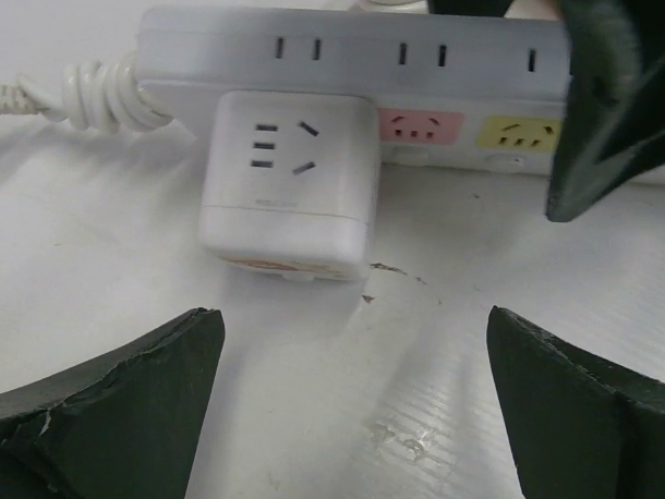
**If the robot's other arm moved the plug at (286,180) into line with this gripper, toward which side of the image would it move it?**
Right.

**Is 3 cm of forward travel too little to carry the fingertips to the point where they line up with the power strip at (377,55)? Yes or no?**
Yes.

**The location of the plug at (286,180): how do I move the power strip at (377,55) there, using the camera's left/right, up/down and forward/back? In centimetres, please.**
Left 3.0 cm, down 4.0 cm and forward 0.2 cm.

